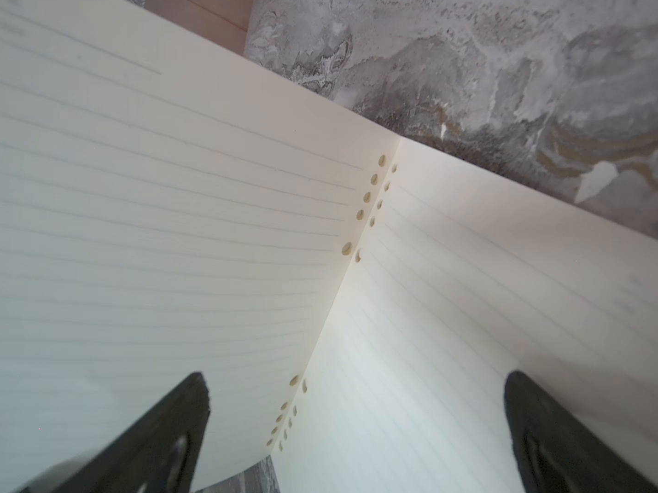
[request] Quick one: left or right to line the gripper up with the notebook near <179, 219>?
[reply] left
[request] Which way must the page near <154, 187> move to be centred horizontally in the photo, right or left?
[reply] right
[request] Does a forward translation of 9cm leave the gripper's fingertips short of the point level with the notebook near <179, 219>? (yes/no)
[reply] No.
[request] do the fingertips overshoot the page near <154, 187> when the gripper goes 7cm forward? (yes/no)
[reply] Yes.
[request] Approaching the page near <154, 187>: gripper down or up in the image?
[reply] up
